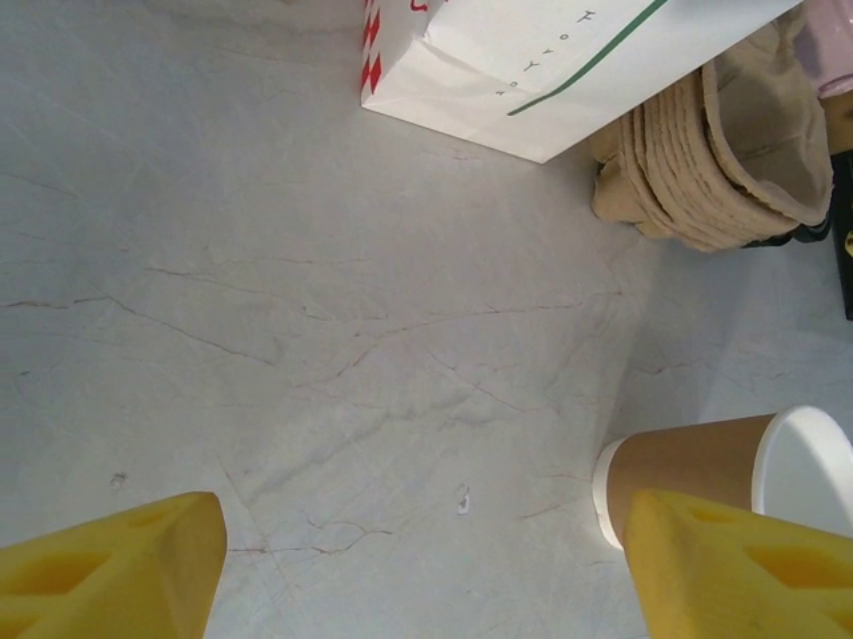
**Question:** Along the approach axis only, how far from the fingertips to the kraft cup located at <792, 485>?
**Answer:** 0.121m

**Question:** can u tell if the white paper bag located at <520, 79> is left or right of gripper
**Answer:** right

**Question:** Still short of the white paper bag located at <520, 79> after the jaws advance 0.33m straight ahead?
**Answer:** no

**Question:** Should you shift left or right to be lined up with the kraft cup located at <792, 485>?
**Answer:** right

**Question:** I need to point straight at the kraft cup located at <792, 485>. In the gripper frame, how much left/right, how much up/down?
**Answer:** 0.179m to the right, 0.108m down

